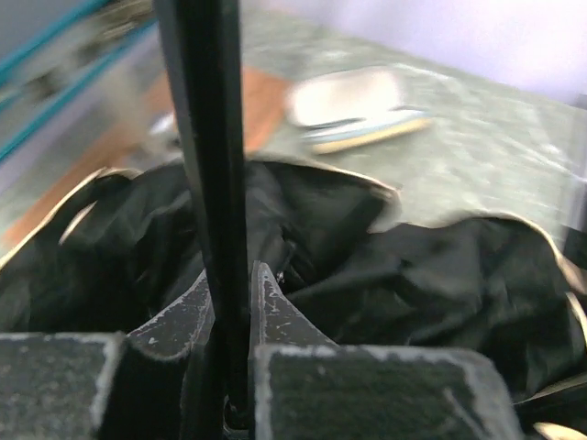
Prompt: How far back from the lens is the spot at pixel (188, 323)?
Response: I'd say 3.3 inches.

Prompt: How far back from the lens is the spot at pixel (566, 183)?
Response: I'd say 22.9 inches.

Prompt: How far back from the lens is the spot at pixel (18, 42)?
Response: I'd say 8.1 inches.

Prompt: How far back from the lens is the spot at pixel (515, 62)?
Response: I'd say 26.9 inches.

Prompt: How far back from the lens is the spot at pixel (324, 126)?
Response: I'd say 23.8 inches.

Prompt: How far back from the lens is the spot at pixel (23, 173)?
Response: I'd say 21.6 inches.

